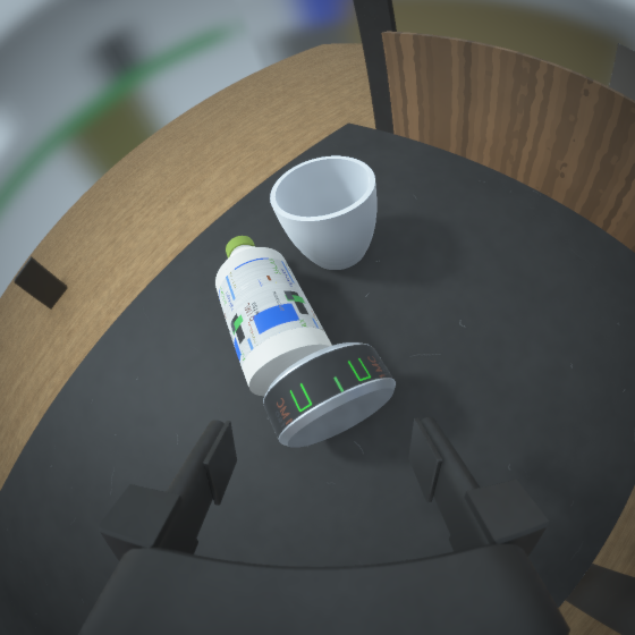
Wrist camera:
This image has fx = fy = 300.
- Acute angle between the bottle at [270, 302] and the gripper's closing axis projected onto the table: 65°
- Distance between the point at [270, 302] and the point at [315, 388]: 8.0cm
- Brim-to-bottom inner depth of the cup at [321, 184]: 7.6cm
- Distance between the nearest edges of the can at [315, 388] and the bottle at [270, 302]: 1.5cm
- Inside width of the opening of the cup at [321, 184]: 8.2cm
